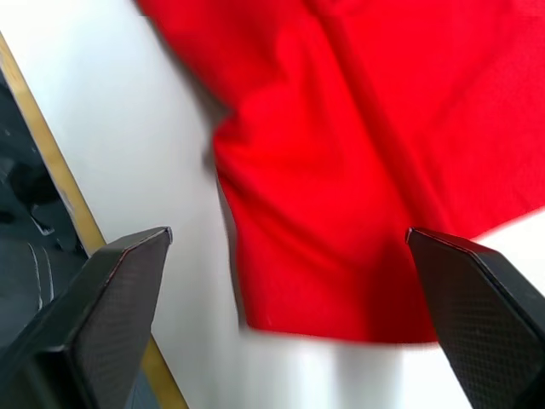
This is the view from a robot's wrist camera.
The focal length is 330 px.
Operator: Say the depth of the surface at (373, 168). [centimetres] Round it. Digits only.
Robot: 11
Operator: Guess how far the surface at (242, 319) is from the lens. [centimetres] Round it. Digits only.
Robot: 10
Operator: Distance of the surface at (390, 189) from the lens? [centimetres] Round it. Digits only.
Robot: 11
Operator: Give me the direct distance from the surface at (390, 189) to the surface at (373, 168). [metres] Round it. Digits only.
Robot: 0.01
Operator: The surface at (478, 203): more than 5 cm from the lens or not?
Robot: yep
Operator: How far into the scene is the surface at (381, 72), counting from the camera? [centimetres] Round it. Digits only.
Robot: 12
